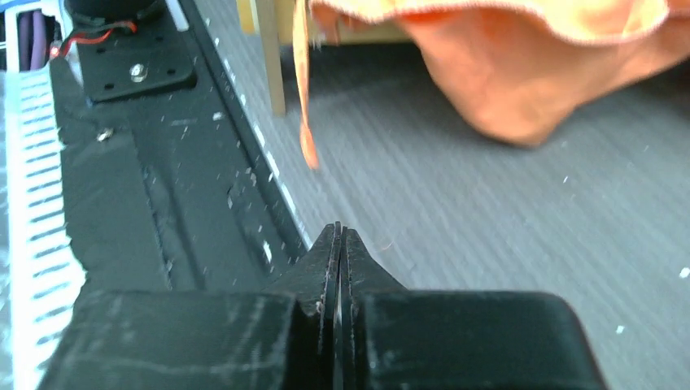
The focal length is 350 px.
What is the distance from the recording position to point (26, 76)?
243 mm

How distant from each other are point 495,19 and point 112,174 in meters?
0.22

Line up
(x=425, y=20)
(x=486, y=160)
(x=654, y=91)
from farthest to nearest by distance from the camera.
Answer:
(x=654, y=91) > (x=486, y=160) > (x=425, y=20)

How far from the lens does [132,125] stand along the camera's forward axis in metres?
0.23

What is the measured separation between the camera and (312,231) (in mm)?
199

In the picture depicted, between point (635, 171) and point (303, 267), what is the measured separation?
258 millimetres

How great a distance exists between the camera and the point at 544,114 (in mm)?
207

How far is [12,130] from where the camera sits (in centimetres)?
21.9

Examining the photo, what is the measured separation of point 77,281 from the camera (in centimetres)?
17.2

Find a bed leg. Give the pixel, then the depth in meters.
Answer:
[274, 65], 0.220 meters

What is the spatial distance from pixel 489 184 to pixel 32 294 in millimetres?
256

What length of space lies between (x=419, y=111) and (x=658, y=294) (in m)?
0.18

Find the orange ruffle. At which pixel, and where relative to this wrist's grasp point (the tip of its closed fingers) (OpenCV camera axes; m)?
(520, 90), offset (0.101, -0.077, 0.048)

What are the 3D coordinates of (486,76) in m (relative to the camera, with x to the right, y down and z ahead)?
(0.077, -0.066, 0.192)

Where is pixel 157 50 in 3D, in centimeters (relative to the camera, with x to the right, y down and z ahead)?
(-13.8, -10.6, 25.4)

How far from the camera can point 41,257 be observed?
17.8 centimetres

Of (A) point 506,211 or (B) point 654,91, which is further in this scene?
(B) point 654,91

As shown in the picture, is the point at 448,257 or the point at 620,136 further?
the point at 620,136

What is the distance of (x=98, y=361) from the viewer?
30mm
